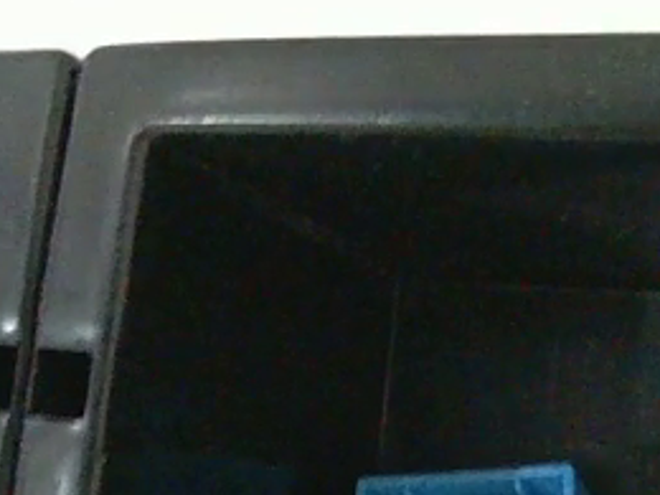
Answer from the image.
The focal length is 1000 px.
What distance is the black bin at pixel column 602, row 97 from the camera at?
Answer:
0.084 m.
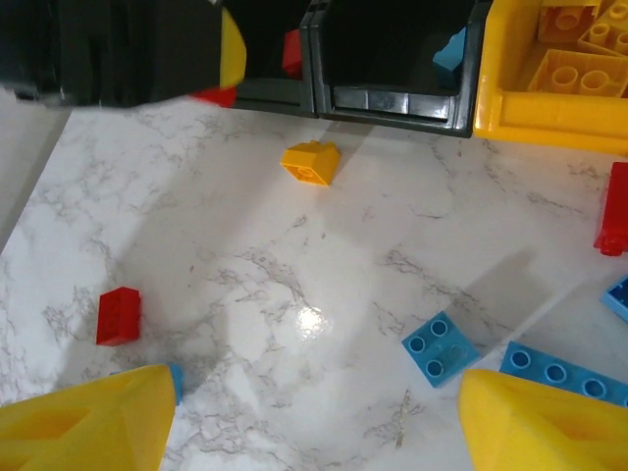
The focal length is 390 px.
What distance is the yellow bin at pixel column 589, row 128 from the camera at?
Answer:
0.210 m.
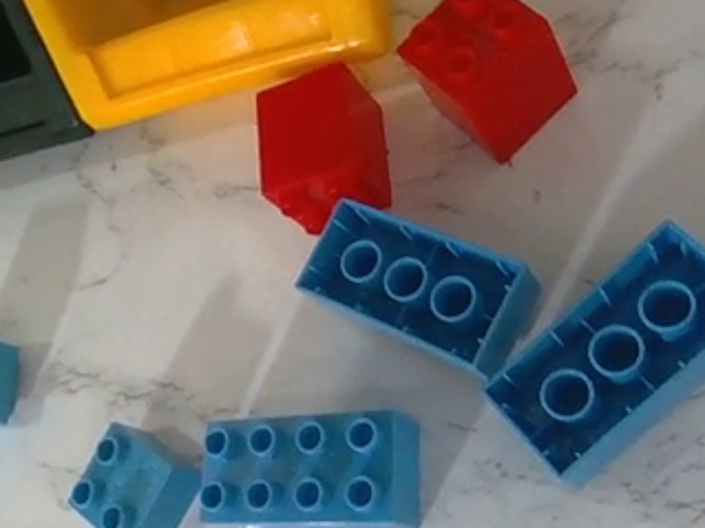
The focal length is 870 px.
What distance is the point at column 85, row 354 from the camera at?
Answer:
0.323 m.
